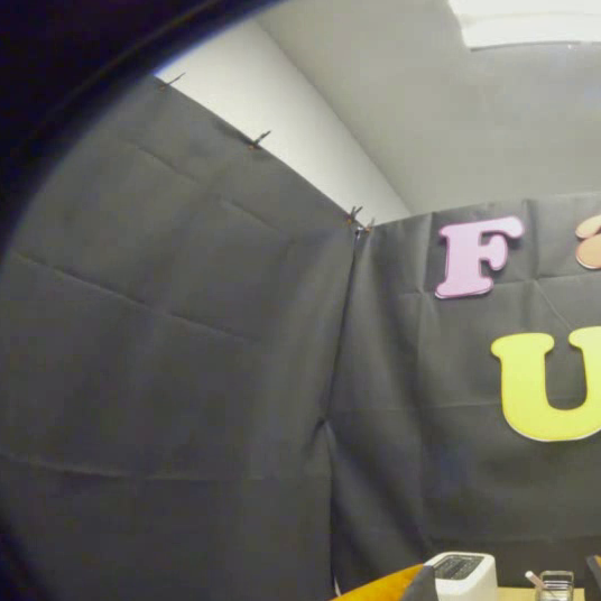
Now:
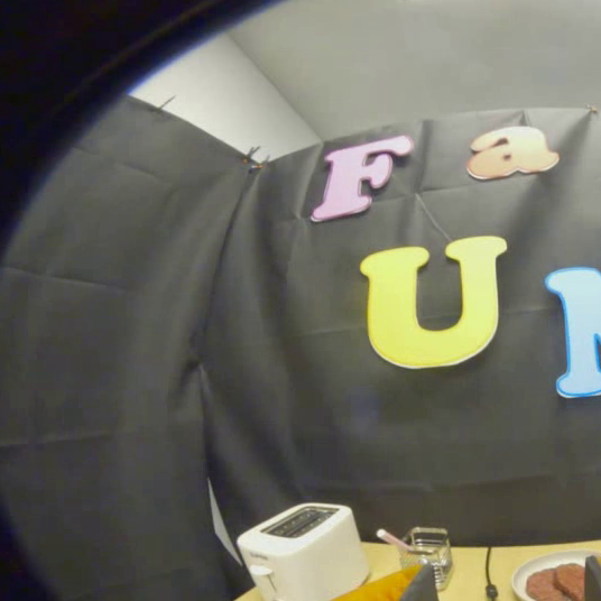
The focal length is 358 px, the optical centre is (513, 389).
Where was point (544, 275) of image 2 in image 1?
out of view
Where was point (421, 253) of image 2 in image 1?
[546, 340]
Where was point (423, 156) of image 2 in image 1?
[533, 240]
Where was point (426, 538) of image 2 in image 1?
[553, 580]
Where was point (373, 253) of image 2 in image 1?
[503, 336]
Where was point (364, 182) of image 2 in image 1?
[484, 263]
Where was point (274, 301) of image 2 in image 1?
[404, 370]
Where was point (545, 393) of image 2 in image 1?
out of view
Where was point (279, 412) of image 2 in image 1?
[411, 471]
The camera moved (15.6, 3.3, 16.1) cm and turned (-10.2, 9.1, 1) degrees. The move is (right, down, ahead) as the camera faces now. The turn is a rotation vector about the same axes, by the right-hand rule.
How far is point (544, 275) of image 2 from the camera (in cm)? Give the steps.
Same point in image 1: out of view, so can't triangulate
Depth by eye: about 79.4 cm
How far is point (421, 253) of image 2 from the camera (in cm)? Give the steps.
Same point in image 1: (546, 340)
Lens distortion: too large to triangulate
Depth by eye: about 78.8 cm
